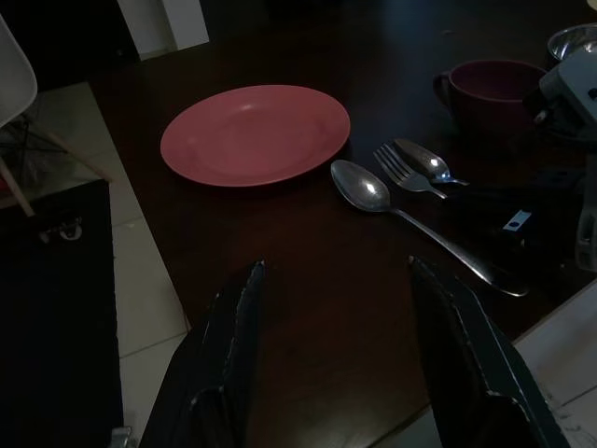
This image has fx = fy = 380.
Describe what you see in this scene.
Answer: A dimly lit dark table holds a pinkish-red plate, some metal cutlery and a dark reddish cup, with a metal bowl partly in view at the edge. Two dark gripper fingers reach in from the bottom, and another device is partly visible on the right. Pale floor tiles and part of a white chair with wooden legs can be seen on the left.
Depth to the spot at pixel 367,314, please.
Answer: 26.5 centimeters.
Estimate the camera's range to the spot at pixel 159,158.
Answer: 43.1 centimeters.
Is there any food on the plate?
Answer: No, it's empty.
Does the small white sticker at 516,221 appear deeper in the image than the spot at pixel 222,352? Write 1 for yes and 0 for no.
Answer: 1
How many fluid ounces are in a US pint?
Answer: There are 16 US fluid ounces in a US pint.
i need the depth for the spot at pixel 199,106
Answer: 47.9 centimeters.
